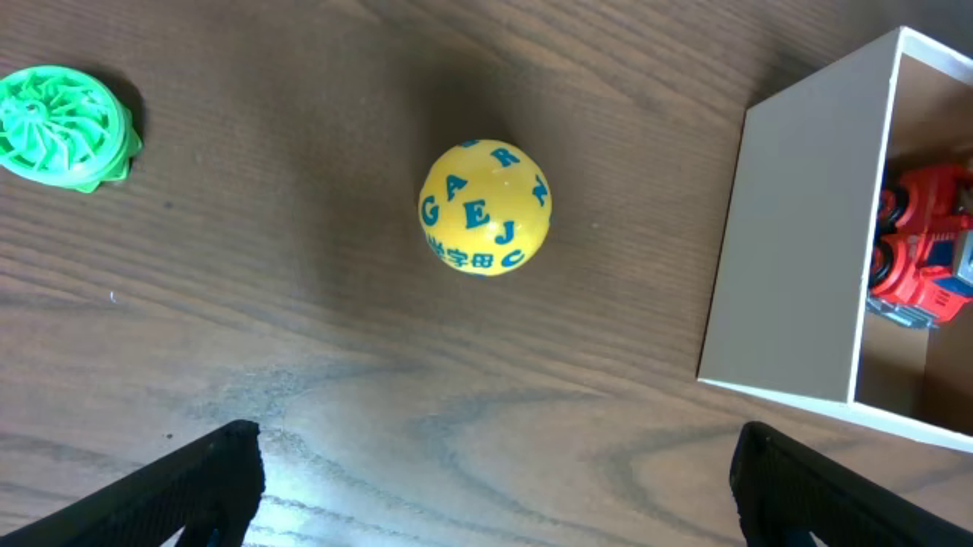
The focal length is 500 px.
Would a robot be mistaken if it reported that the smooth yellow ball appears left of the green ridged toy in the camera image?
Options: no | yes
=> yes
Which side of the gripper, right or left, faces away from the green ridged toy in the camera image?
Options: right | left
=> right
